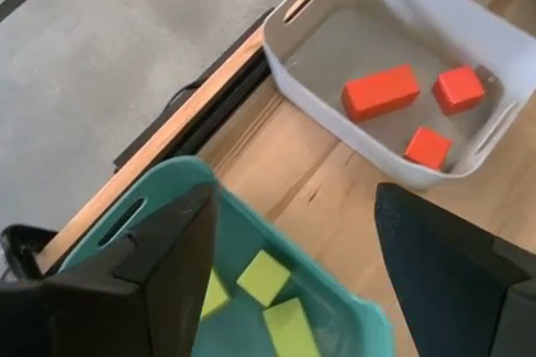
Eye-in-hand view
Operator: Which side of the image, right or left, is nearer to the white bin at [381, 19]?
Robot: right
Operator: Assuming x increases rightward, does the white bin at [381, 19] have a smaller x-coordinate than the image's centre pixel?
Robot: no
